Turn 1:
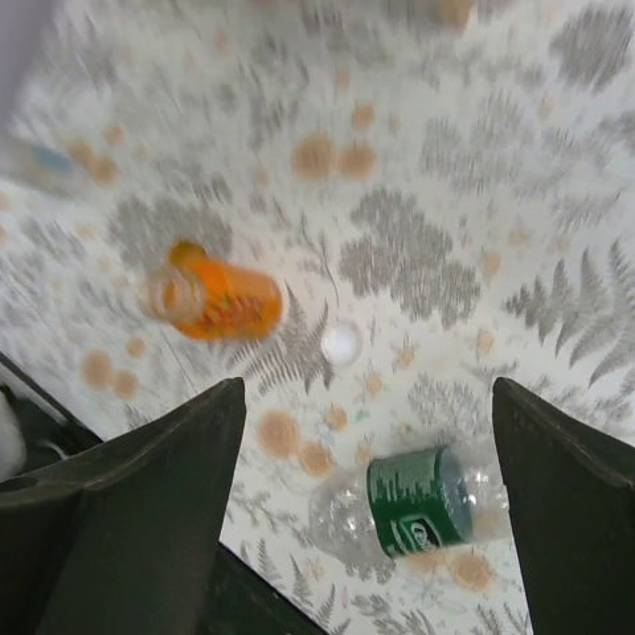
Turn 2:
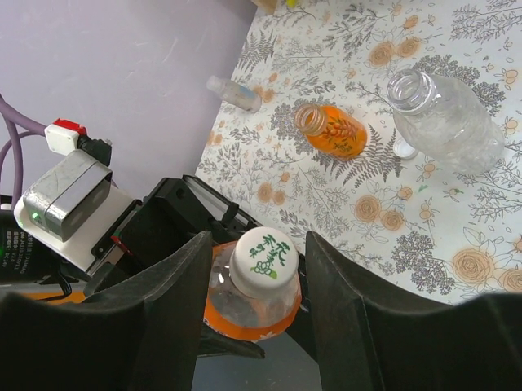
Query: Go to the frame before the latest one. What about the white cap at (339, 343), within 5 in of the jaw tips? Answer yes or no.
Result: no
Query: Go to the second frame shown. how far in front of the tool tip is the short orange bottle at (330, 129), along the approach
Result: 10.4 in.
